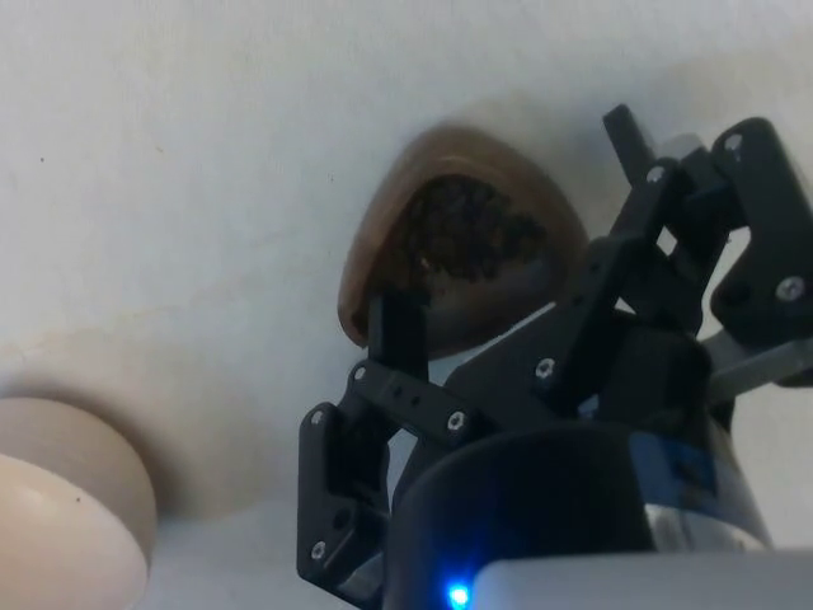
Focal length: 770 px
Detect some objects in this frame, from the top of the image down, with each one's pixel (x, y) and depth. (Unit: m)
brown bowl: [464, 224]; 0.267 m
white bowl: [78, 507]; 0.386 m

